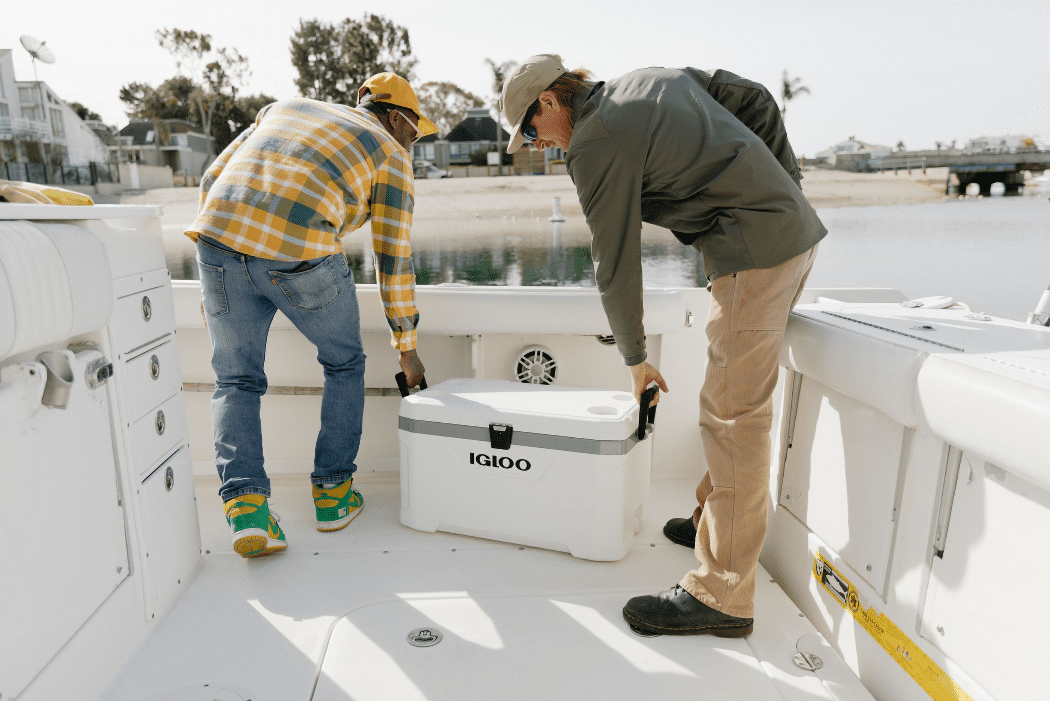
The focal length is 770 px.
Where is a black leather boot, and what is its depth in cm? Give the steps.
Location: (681, 616)
Opposite edges: (624, 608), (753, 626)
Apparent span = √((753 - 624)² + (626 - 608)²) = 130 px
Real span ≈ 30.2 cm
Depth = focal length · real span / apparent span = 770 · 30.2 / 130 = 178.9 cm
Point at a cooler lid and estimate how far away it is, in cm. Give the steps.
Location: (523, 410)
Opposite edges: (401, 404), (636, 414)
Apparent span = √((636 - 401)² + (414 - 404)²) = 235 px
Real span ≈ 66.1 cm
Depth = focal length · real span / apparent span = 770 · 66.1 / 235 = 216.6 cm
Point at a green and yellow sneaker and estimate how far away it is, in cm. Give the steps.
Location: (253, 526)
Opposite edges: (235, 497), (270, 552)
Apparent span = √((270 - 235)² + (552 - 497)²) = 65 px
Real span ≈ 17.6 cm
Depth = focal length · real span / apparent span = 770 · 17.6 / 65 = 208.5 cm
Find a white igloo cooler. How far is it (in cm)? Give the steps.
Location: (526, 466)
Opposite edges: (400, 447), (648, 483)
Apparent span = √((648 - 400)² + (483 - 447)²) = 251 px
Real span ≈ 70.0 cm
Depth = focal length · real span / apparent span = 770 · 70.0 / 251 = 214.7 cm
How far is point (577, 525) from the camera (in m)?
2.104
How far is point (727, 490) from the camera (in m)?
1.742
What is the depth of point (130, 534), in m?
1.721
